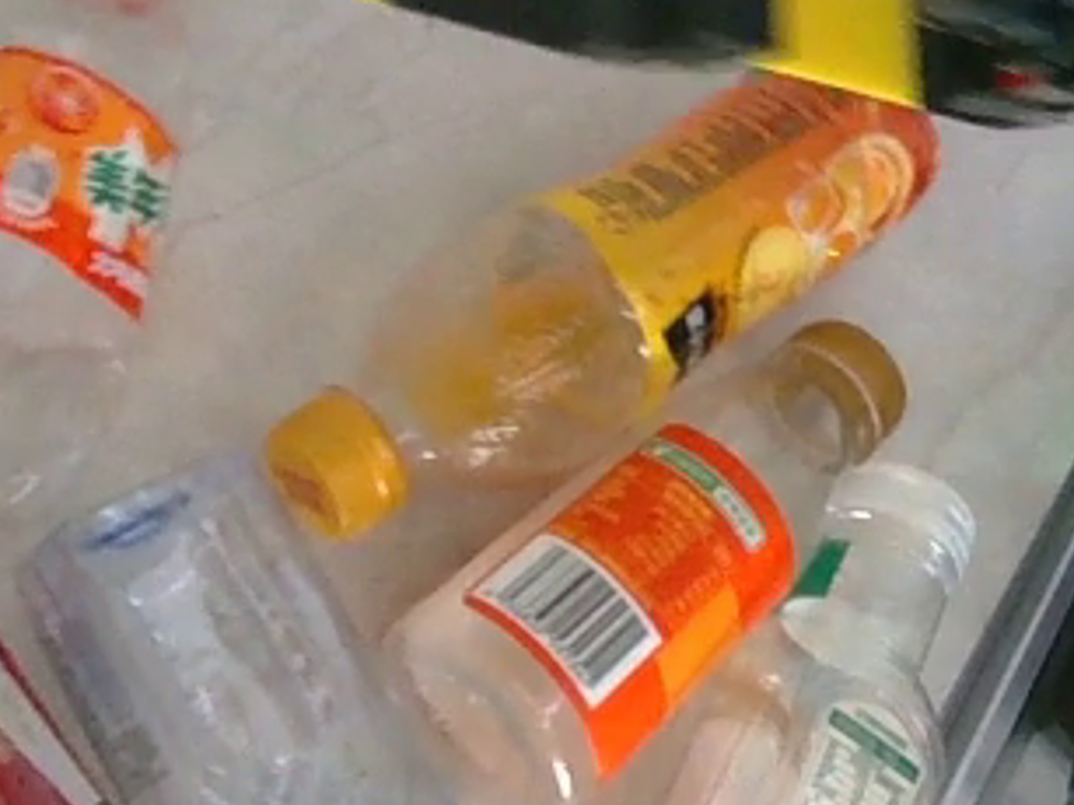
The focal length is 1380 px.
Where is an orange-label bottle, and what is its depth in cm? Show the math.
Location: (666, 561)
Opposite edges: (573, 501), (712, 663)
Size in the image = sqrt((712 - 573)**2 + (663 - 501)**2) = 213 px
Physical size ~ 4.9 cm
Distance = focal length * physical size / size in the image = 1380 * 4.9 / 213 = 31.7 cm
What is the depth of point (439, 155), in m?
0.375
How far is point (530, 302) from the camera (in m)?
0.322
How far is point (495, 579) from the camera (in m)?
0.298
